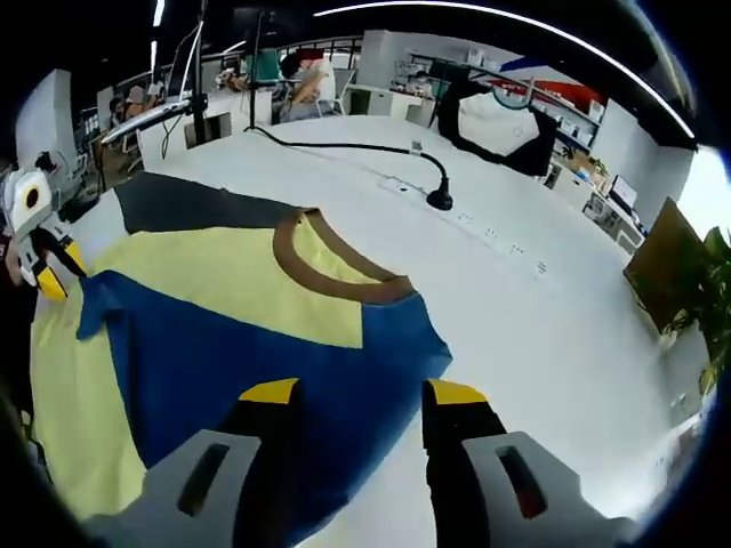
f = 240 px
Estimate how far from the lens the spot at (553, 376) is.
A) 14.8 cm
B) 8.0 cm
A) 14.8 cm
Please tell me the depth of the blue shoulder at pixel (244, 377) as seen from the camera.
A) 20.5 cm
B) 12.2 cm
B) 12.2 cm
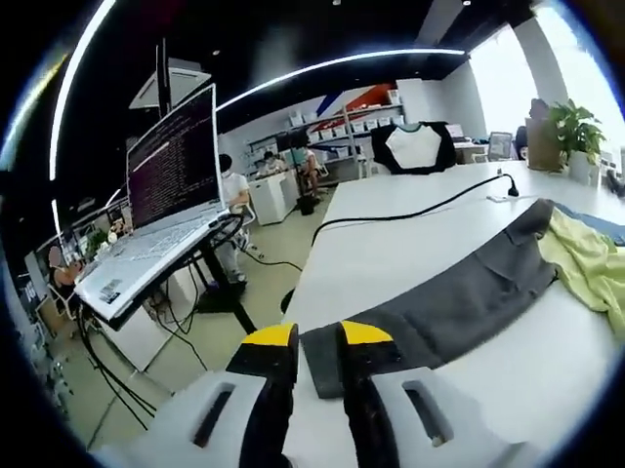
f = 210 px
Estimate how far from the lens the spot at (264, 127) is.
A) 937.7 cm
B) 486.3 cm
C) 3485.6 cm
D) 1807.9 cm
B) 486.3 cm
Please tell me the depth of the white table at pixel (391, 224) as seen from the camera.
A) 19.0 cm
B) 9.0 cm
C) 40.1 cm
C) 40.1 cm
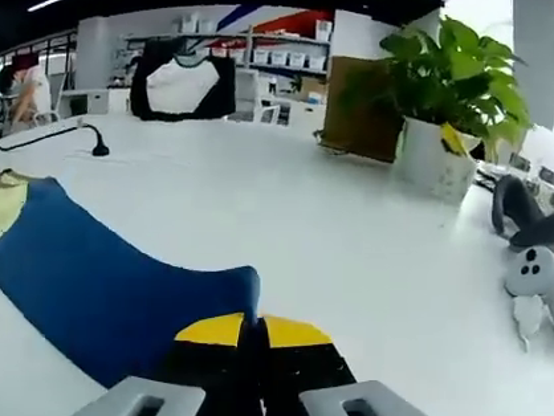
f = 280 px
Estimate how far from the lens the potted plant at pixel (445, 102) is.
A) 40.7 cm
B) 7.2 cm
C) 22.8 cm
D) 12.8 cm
A) 40.7 cm
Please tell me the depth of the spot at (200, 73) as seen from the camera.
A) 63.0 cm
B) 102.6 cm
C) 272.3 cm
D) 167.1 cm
B) 102.6 cm
